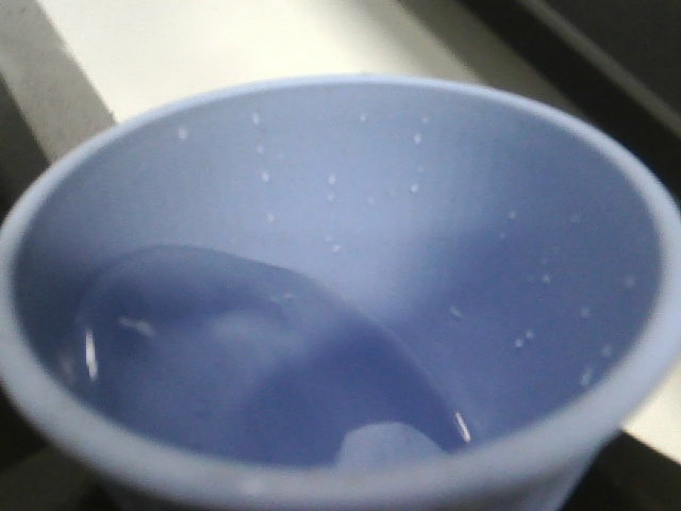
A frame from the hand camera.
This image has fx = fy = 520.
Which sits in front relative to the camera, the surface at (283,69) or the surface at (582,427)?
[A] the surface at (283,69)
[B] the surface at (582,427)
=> B
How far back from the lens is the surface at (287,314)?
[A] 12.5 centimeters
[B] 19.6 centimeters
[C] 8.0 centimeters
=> A
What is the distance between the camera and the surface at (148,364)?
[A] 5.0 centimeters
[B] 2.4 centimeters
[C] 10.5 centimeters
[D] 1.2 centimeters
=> C
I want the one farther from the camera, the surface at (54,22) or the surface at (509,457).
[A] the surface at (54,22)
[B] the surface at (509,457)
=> A
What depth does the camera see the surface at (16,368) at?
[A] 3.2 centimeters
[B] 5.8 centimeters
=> B
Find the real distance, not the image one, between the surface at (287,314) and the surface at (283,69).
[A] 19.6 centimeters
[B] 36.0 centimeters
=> B
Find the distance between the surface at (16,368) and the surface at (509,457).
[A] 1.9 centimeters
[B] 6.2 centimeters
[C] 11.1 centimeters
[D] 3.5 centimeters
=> B
